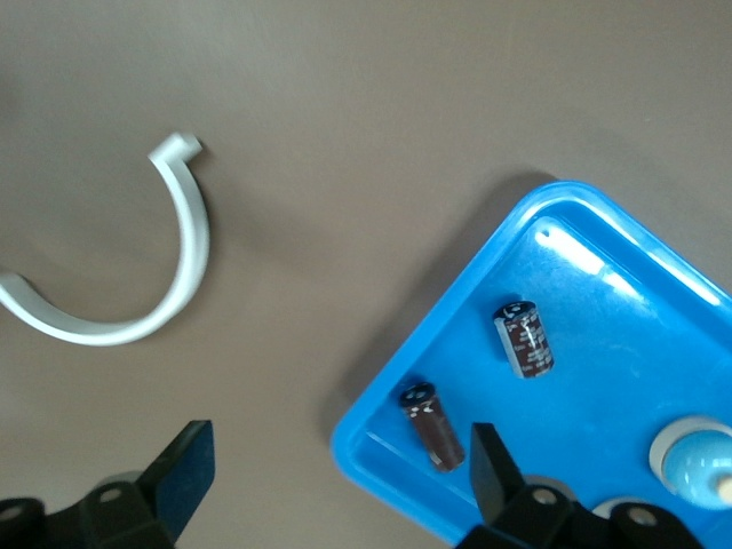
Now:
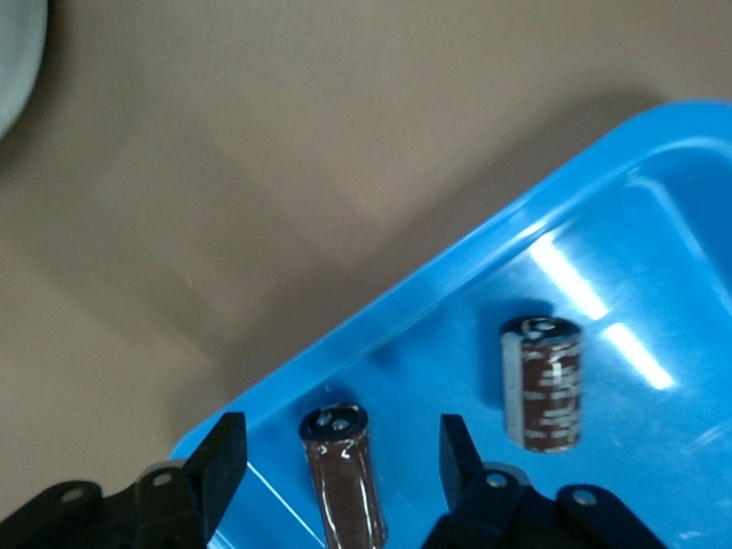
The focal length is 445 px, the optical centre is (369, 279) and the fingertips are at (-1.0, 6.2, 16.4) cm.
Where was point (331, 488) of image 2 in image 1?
[424, 431]
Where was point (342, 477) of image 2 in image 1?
[429, 423]
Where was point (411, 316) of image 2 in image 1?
[441, 325]
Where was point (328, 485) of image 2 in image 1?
[422, 430]
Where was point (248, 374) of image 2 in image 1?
[358, 384]
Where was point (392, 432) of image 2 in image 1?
[451, 390]
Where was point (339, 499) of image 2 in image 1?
[430, 436]
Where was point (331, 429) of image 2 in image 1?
[416, 398]
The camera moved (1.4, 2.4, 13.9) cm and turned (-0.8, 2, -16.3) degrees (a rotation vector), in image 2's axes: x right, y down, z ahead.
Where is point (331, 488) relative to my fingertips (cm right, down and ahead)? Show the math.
Match in image 1: (424, 431)
Lens distortion: small
Corrected for the turn = (424, 431) rotated by (0.8, -2, 16.3) degrees = (365, 431)
Disparity in y = 431 - 488 = -57 px
Pixels from centre = 431 - 279 = 152 px
Depth = (focal length * move down - pixels from centre * move ahead) / disparity = (445 * 2.4 - 152 * 13.9) / (-57) = (1068 - 2112.8) / (-57) = -1044.8 / (-57) = 18.3 cm
Right of the camera = (x - centre x) * depth / focal length = (331 - 369) * 18.3 / 445 = -1.6 cm
Down from the camera = (y - centre y) * depth / focal length = (488 - 279) * 18.3 / 445 = 8.6 cm
Offset = (right, down, depth) - fingertips = (-1.6, 8.6, 18.3) - (-1.0, 6.2, 16.4) = (-0.6, 2.4, 1.9) cm
Between the fingers? no
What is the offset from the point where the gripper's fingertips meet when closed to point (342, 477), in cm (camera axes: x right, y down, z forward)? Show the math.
Match in image 1: (429, 423)
Lens distortion: small
Corrected for the turn = (429, 423) rotated by (0.8, -2, 16.3) degrees = (372, 425)
Disparity in y = 425 - 477 = -52 px
Pixels from centre = 425 - 279 = 146 px
Depth = (focal length * move down - pixels from centre * move ahead) / disparity = (445 * 2.4 - 146 * 13.9) / (-52) = (1068 - 2029.4) / (-52) = -961.4 / (-52) = 18.5 cm
Right of the camera = (x - centre x) * depth / focal length = (342 - 369) * 18.5 / 445 = -1.1 cm
Down from the camera = (y - centre y) * depth / focal length = (477 - 279) * 18.5 / 445 = 8.2 cm
Offset = (right, down, depth) - fingertips = (-1.1, 8.2, 18.5) - (-1.0, 6.2, 16.4) = (-0.1, 2.0, 2.1) cm
Between the fingers? no
